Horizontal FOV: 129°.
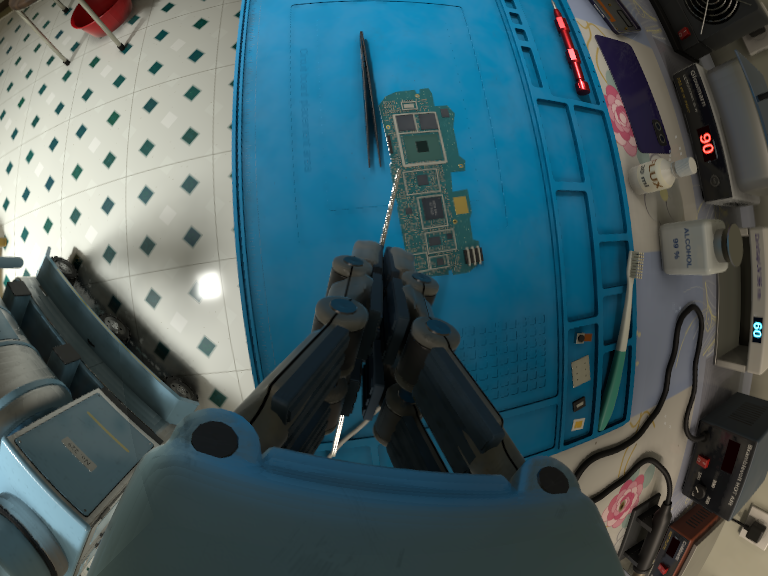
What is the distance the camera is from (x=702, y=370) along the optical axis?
31.2cm

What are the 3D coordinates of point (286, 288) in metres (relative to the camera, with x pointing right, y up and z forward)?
(-0.070, 0.000, 0.236)

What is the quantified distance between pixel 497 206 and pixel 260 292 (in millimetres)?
193

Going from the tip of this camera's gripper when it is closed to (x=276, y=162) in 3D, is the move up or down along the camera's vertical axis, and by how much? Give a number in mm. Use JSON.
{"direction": "up", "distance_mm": 101}

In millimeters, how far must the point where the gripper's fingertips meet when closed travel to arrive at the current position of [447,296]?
116

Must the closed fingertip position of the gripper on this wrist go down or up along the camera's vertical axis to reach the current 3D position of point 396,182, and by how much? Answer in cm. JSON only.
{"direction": "up", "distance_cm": 6.4}

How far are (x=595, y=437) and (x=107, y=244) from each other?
4.146 feet

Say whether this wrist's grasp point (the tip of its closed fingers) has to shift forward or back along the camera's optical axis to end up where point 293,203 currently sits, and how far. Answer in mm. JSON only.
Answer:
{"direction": "forward", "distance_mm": 86}

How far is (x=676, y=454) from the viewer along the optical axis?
313 mm

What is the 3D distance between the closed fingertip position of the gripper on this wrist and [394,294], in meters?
0.037

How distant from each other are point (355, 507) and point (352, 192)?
224 mm

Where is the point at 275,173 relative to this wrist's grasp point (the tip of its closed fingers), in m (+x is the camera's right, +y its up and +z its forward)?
(-0.074, 0.093, 0.083)

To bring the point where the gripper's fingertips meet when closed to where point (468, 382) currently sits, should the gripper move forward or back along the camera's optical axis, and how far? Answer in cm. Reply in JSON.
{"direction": "back", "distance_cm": 6.9}

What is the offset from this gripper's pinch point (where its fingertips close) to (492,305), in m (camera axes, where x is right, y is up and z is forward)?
(0.090, -0.005, 0.109)

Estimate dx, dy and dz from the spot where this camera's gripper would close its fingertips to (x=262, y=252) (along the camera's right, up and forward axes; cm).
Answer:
(-8.2, 3.4, 8.4)

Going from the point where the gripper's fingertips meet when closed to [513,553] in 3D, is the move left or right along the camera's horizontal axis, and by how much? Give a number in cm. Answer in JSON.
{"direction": "right", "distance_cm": 2.5}

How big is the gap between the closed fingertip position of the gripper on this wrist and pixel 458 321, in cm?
12.4

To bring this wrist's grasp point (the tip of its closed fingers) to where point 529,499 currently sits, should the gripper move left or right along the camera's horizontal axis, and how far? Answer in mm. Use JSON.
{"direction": "right", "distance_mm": 31}

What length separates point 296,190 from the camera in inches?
9.27

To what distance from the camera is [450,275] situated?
252 mm
